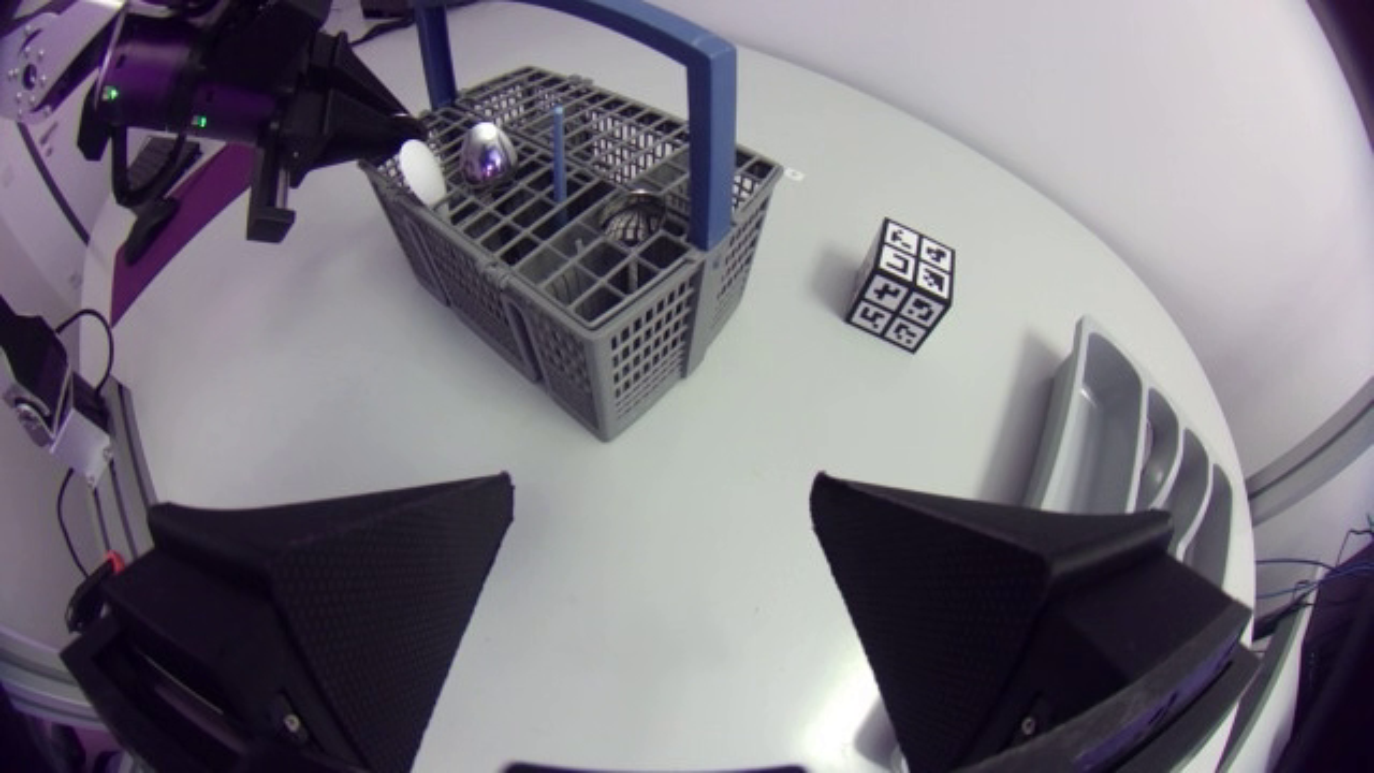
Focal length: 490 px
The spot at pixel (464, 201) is 11.8 cm above the work surface.
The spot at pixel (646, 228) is 12.0 cm above the work surface.
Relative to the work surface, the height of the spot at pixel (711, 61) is 20.5 cm.
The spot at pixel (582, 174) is 11.9 cm above the work surface.
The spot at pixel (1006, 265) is 0.0 cm above the work surface.
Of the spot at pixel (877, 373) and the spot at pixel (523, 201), the spot at pixel (523, 201) is higher.
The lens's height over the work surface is 27.0 cm.
